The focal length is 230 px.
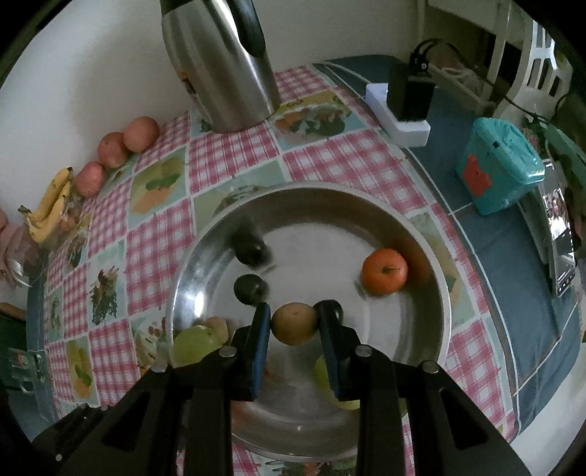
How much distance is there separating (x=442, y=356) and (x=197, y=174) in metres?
0.328

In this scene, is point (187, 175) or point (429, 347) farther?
point (187, 175)

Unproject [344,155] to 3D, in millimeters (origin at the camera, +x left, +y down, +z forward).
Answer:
(-59, -109, 234)

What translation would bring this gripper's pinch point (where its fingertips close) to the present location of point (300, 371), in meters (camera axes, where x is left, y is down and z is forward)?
(-0.006, 0.064, 0.040)

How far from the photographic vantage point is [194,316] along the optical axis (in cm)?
19.0

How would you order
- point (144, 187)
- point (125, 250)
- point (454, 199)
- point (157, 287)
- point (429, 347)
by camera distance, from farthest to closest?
1. point (144, 187)
2. point (125, 250)
3. point (157, 287)
4. point (454, 199)
5. point (429, 347)

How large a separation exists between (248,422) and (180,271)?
146mm

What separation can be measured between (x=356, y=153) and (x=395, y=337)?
0.196 metres

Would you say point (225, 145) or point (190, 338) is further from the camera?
point (225, 145)

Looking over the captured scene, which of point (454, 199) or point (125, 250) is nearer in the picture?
point (454, 199)

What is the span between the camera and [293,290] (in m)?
0.195

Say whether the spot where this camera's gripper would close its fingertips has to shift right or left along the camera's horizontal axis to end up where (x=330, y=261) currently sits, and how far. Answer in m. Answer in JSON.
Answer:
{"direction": "right", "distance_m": 0.033}

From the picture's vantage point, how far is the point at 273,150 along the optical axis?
0.834 feet

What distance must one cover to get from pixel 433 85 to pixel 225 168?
264mm

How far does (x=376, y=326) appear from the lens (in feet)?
0.558

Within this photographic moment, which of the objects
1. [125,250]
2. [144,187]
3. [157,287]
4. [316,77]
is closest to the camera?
[157,287]

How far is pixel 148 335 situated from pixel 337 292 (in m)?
0.212

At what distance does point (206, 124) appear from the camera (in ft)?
1.040

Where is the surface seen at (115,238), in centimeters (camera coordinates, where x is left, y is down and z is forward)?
(27.2, -2.1, 26.7)

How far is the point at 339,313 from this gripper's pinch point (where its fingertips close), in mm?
47

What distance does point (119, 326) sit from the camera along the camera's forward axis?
8.53 inches

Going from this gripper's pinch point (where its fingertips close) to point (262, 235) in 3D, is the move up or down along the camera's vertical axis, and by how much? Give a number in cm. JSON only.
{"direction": "up", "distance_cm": 5.1}

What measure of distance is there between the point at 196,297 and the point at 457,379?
25.3cm

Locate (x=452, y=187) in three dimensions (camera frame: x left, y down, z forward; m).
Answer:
(-0.179, -0.072, 0.198)

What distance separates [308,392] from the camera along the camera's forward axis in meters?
0.161

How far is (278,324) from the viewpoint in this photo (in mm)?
118

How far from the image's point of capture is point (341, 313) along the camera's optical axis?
0.161 m
